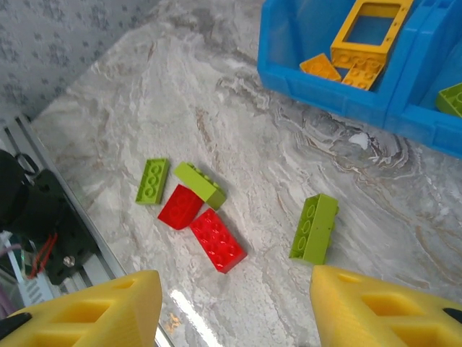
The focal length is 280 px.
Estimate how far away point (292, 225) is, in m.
0.293
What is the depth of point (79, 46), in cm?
59.3
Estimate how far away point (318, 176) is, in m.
0.308
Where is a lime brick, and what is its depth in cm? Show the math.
Pixel: (198, 185)
Edge pixels: (178, 165), (222, 203)
Apparent size = sqrt((222 - 178)**2 + (203 - 165)**2) = 58 px
Actual size ~ 6.9 cm
Distance from the camera = focal length * actual size / apparent size = 280 * 6.9 / 58 = 33.3 cm
